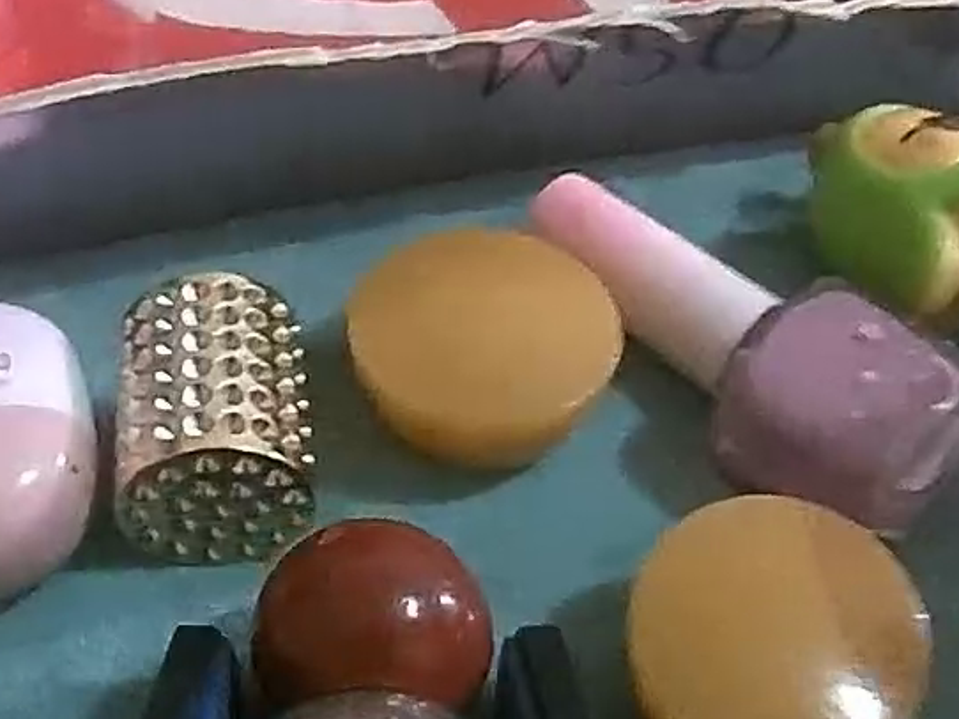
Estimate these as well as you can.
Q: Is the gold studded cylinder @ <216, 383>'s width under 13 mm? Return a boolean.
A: False
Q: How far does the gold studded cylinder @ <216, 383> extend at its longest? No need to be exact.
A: 38 mm
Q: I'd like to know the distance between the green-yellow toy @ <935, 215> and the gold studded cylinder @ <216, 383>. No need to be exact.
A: 110 mm
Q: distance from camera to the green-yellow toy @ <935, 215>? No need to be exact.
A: 150 mm
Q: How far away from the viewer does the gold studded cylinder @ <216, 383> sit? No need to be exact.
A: 132 mm
